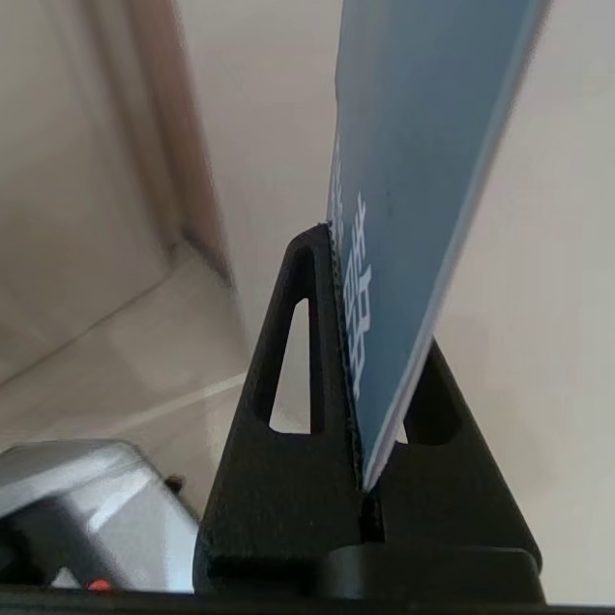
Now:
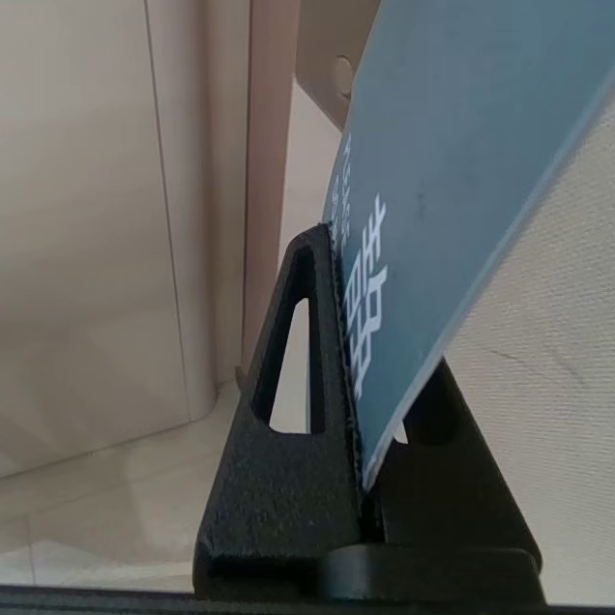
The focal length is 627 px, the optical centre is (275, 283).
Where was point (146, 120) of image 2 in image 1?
out of view
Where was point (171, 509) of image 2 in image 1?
[164, 358]
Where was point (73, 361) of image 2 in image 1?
[31, 241]
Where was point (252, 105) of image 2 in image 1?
out of view
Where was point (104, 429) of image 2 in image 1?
[81, 311]
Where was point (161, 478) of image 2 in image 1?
[147, 337]
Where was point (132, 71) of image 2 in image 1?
out of view
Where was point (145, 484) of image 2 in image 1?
[134, 347]
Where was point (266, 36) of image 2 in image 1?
out of view
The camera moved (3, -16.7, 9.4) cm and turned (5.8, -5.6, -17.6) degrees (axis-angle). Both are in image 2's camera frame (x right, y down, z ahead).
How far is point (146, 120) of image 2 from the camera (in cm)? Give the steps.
Same point in image 1: out of view, so can't triangulate
Depth by eye ≈ 64.7 cm
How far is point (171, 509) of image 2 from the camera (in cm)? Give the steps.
Same point in image 1: (164, 358)
Lens distortion: small
Without the rotation = (164, 358) rotated by (-5.8, 5.6, 17.6) degrees = (197, 393)
Shift in y = 393 - 509 = -116 px
Pixels from centre = 393 - 283 = 110 px
Depth = (focal length · move down - pixels from centre · move ahead) / shift = (627 · (-16.7) - 110 · 9.4) / (-116) = (-10470.9 - 1034) / (-116) = -11504.9 / (-116) = 99.2 cm
